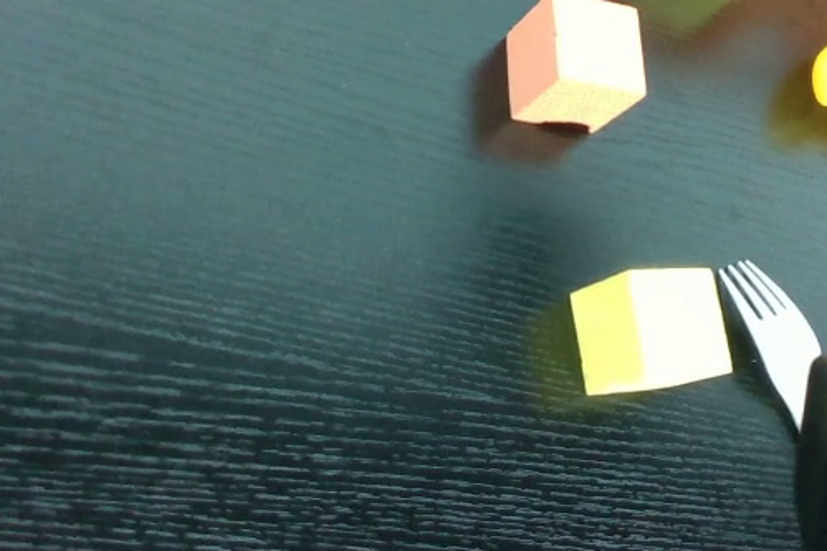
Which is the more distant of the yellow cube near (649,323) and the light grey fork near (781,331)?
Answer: The light grey fork
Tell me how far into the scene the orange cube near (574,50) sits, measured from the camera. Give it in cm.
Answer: 34.8 centimetres
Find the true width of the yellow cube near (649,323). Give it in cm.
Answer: 5.0 centimetres
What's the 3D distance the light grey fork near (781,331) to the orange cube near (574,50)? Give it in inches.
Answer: 5.3 inches
